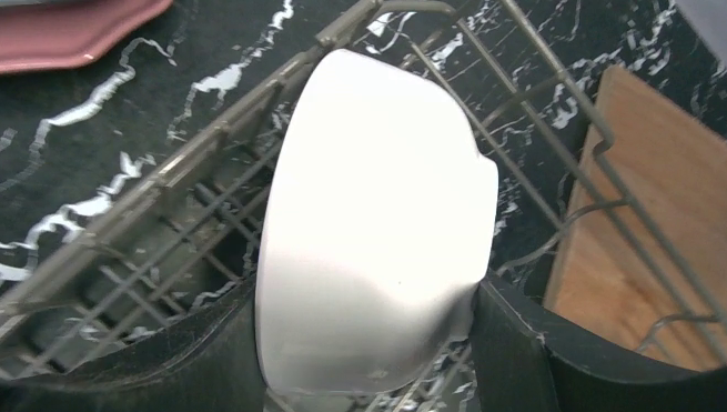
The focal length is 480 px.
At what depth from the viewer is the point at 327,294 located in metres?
0.106

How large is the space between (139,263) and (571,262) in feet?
0.892

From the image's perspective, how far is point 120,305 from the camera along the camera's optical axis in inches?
9.52

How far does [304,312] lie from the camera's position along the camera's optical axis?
10.7 cm

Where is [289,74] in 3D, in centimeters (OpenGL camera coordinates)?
(-2.9, 5.2, -19.4)

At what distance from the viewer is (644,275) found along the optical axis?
1.152 feet

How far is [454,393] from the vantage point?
297 mm

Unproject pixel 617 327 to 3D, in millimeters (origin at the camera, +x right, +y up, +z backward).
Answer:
(182, -87, -335)

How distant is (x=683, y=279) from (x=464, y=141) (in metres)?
0.335

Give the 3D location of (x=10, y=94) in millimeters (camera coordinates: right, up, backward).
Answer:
(-173, 54, -240)

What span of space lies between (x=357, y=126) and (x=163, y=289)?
181 mm

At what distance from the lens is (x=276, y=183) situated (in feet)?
0.340

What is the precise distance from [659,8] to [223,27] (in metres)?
0.384

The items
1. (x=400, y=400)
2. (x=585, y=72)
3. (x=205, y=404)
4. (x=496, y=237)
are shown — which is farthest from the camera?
(x=585, y=72)

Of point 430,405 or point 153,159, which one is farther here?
point 430,405

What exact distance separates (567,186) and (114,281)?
30.3cm

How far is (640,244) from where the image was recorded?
353mm

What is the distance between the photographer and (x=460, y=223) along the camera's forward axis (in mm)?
115

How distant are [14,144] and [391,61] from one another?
21.4 cm

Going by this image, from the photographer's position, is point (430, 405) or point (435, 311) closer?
point (435, 311)

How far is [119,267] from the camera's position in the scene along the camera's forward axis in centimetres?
24.5

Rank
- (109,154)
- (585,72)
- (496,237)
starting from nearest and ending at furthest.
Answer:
(109,154)
(496,237)
(585,72)

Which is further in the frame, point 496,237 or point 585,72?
point 585,72
